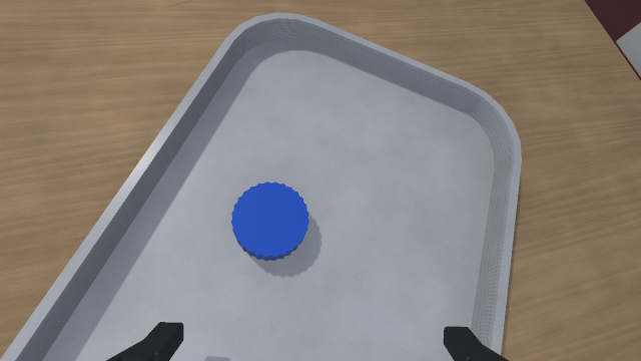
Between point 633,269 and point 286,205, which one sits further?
point 633,269

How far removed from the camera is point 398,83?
0.755ft

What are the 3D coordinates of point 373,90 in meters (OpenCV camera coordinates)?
(0.038, -0.064, 0.224)

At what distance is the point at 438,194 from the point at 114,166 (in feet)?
0.638

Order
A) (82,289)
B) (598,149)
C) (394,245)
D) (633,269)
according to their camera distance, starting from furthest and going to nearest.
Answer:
(598,149)
(633,269)
(394,245)
(82,289)

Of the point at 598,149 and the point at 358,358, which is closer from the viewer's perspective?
the point at 358,358

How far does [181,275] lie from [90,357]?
49mm

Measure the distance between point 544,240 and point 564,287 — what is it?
0.030 m

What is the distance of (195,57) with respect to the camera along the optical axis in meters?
0.214

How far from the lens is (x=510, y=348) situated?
0.176 m

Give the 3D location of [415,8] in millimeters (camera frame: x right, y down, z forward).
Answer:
(81, -147, 268)

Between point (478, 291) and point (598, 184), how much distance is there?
0.138 m

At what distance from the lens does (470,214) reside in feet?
0.655

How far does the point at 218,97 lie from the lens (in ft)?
0.662

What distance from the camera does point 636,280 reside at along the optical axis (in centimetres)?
20.5

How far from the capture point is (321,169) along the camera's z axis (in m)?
0.194

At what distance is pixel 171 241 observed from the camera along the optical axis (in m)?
0.165
